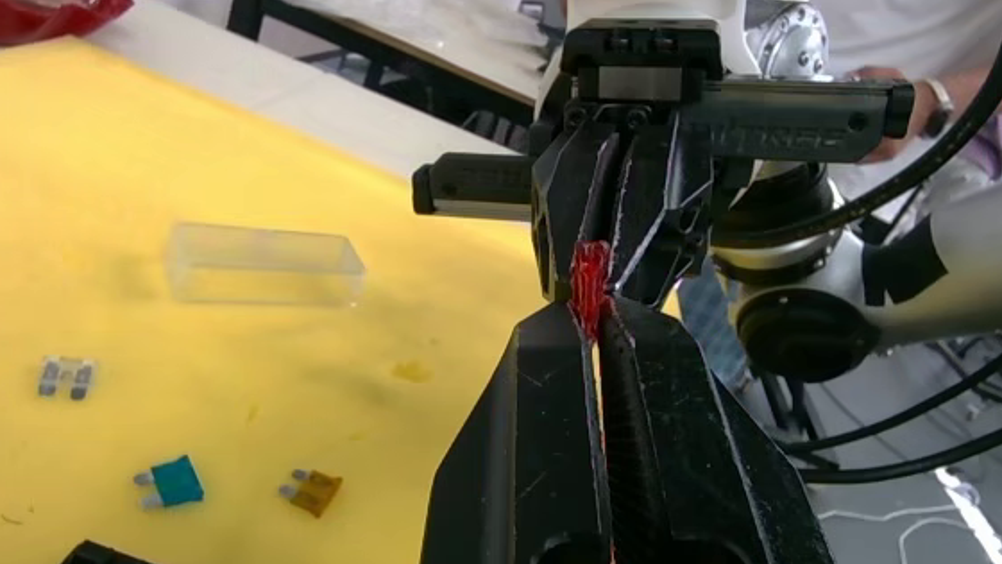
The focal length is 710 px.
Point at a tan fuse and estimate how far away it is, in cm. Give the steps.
Position in the image: (310, 493)
Edges: (293, 478), (332, 500)
Size in the image = sqrt((332 - 293)^2 + (500 - 478)^2) = 45 px
Actual size ≈ 1.8 cm
Distance from the camera = focal length * actual size / size in the image = 710 * 1.8 / 45 = 28.4 cm
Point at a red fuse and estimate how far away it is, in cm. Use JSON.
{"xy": [587, 285], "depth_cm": 9.8}
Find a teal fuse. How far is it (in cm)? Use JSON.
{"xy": [172, 480], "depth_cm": 24.5}
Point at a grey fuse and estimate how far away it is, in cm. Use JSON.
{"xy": [67, 373], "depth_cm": 27.0}
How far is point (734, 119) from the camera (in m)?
0.153
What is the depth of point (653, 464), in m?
0.063
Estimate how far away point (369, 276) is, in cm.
41.3
